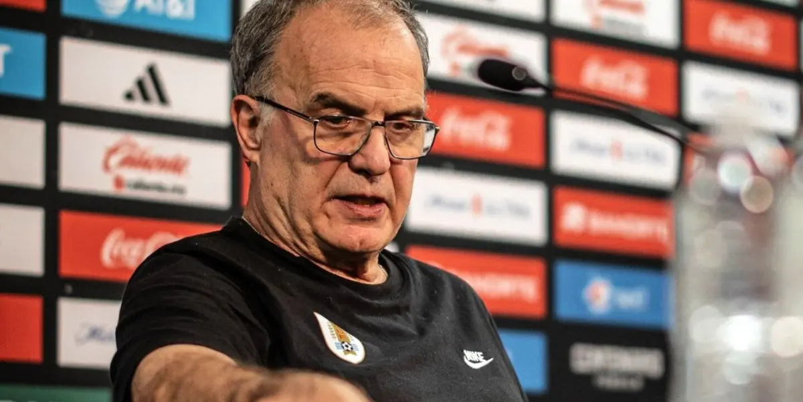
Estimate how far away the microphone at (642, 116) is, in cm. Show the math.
Opposite edges: (477, 66), (687, 134)
Actual size across the line of sight ≈ 24.7 cm
Size in pixels = sqrt((687 - 477)^2 + (134 - 66)^2) = 221 px
Focal length ≈ 4110 px
Distance from the camera = focal length * actual size / size in pixels = 4110 * 24.7 / 221 = 459.4 cm
